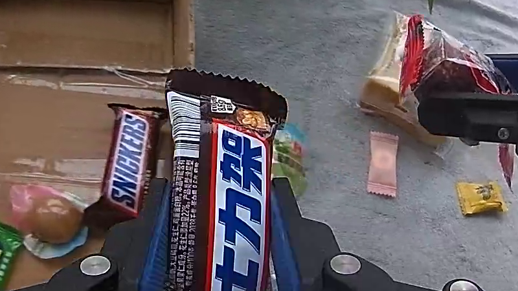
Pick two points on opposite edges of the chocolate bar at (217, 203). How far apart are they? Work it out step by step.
Actual size ≈ 2.6 cm
Edge pixels: (170, 202), (269, 205)
Apparent size = √((269 - 170)² + (205 - 202)²) = 99 px
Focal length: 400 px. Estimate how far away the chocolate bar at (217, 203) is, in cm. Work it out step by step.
Depth = focal length × actual size / apparent size = 400 × 2.6 / 99 = 10.5 cm
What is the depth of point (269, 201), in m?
0.104
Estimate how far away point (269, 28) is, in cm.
32.2
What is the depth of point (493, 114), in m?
0.105
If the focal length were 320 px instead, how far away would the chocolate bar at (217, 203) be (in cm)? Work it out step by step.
Depth = focal length × actual size / apparent size = 320 × 2.6 / 99 = 8.4 cm
